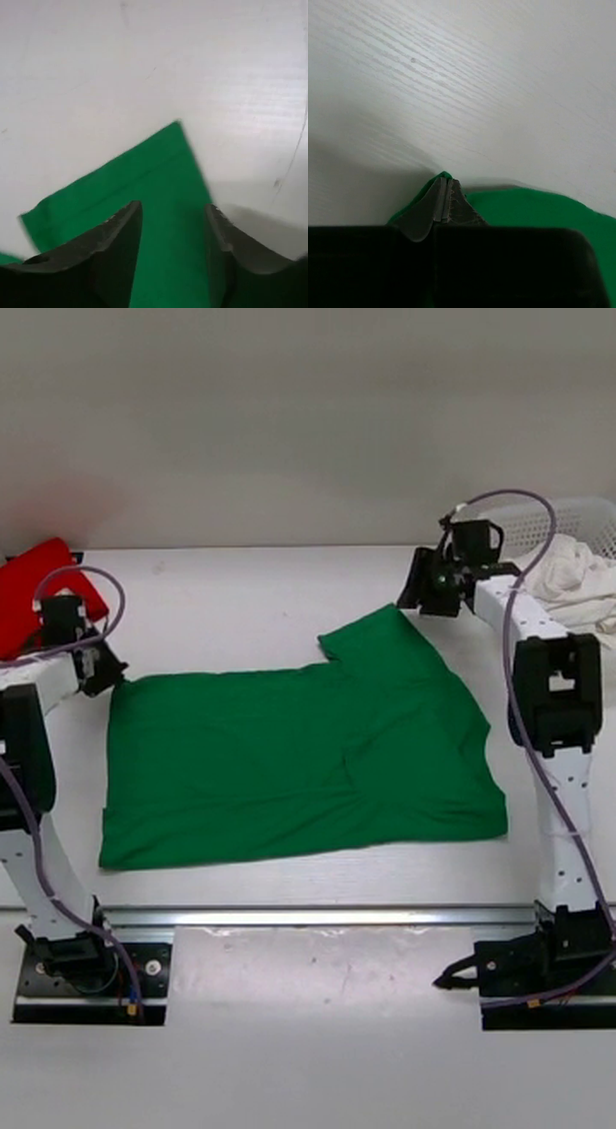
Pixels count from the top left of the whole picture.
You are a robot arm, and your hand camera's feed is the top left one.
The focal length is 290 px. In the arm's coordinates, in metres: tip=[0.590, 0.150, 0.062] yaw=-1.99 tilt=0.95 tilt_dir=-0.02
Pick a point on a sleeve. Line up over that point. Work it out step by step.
Sleeve: pixel (148, 175)
Going straight down, the gripper lands at: (201, 202)
Gap right in the picture ≈ -0.041 m
Gap up in the picture ≈ 0.017 m
Picture right, in the arm's axes = (cos(yaw), sin(yaw)) = (cos(-1.99), sin(-1.99)) = (-0.407, -0.913)
Picture up, in the arm's axes = (-sin(yaw), cos(yaw)) = (0.913, -0.407)
Move = gap right × picture right + gap up × picture up = -0.041 × (-0.407, -0.913) + 0.017 × (0.913, -0.407) = (0.032, 0.031) m
Goal = tip + move = (0.590, 0.150) + (0.032, 0.031) = (0.622, 0.181) m
Length of the move = √(0.032² + 0.031²) = 0.045 m
Lined up to begin with (within 0.02 m)? 0.045 ≥ 0.02, so no
